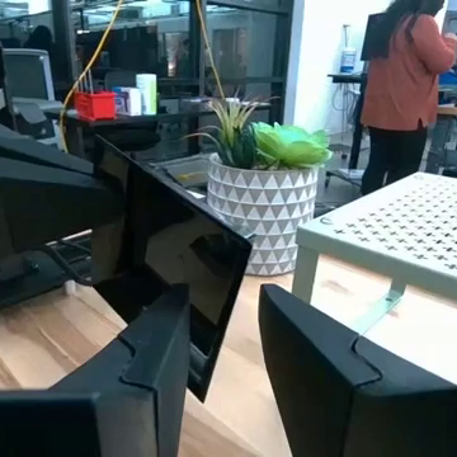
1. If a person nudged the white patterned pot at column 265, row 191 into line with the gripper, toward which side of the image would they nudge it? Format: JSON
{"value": "left"}
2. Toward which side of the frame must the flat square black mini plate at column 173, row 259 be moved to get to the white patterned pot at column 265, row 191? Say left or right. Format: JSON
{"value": "right"}
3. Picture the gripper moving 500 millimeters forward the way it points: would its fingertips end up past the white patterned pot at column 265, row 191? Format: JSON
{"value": true}
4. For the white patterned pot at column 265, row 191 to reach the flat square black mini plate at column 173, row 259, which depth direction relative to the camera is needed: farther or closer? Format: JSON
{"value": "closer"}
